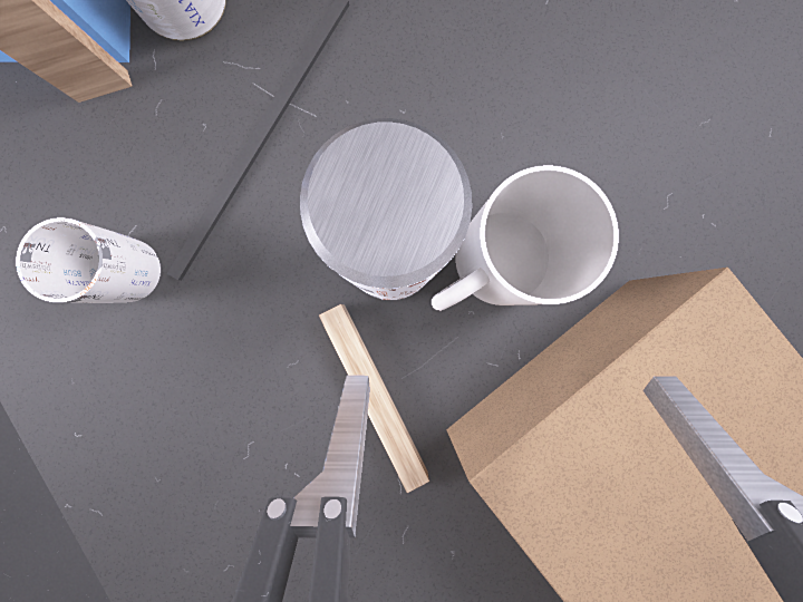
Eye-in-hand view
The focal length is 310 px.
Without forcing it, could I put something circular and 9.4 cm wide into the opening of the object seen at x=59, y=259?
no
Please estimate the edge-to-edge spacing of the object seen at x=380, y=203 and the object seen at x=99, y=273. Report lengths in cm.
13.8 cm
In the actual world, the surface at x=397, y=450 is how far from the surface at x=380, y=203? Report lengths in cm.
17.4 cm
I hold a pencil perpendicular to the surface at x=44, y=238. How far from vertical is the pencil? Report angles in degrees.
90 degrees
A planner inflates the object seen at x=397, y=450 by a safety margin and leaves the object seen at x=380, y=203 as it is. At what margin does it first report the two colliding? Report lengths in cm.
1.8 cm
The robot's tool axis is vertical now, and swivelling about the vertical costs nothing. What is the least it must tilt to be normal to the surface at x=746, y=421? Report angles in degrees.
0 degrees
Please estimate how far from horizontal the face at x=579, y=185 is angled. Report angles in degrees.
88 degrees
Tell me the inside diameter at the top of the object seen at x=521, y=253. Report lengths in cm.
6.9 cm
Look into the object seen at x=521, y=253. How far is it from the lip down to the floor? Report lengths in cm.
7.0 cm
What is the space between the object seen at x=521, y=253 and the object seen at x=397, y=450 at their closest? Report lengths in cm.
5.8 cm
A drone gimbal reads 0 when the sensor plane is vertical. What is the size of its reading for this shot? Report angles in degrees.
88 degrees
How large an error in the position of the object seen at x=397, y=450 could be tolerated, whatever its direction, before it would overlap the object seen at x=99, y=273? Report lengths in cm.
12.4 cm
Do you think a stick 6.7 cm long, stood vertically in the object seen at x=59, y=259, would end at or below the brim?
no
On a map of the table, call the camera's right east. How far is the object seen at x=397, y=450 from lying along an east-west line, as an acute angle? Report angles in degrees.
63 degrees
